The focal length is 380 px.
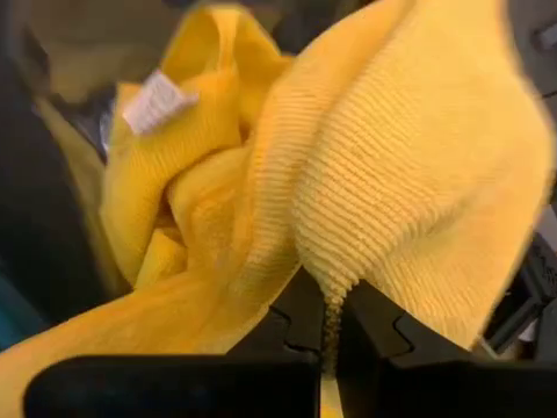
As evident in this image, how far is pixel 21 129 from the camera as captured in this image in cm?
21.3

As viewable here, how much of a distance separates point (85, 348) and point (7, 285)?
0.129 metres

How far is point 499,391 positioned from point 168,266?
129mm

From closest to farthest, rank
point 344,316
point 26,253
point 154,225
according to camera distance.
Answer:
point 344,316
point 154,225
point 26,253

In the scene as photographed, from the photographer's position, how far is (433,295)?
0.104 meters

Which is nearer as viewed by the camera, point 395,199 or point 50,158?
point 395,199

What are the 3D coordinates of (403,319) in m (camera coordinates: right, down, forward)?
(0.023, 0.021, 0.069)

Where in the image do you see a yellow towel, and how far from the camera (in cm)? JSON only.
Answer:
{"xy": [385, 174], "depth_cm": 9.5}

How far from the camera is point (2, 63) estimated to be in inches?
8.30

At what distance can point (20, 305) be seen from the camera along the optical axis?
0.204 meters

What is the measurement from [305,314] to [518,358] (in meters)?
0.338

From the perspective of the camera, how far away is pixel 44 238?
0.706 ft

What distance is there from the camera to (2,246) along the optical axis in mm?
209

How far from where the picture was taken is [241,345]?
61mm

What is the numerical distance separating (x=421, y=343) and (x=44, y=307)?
220 millimetres

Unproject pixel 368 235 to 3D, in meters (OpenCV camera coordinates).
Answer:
(0.022, 0.006, 0.090)

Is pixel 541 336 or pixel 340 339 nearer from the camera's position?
pixel 340 339

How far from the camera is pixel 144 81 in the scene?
23.4 cm
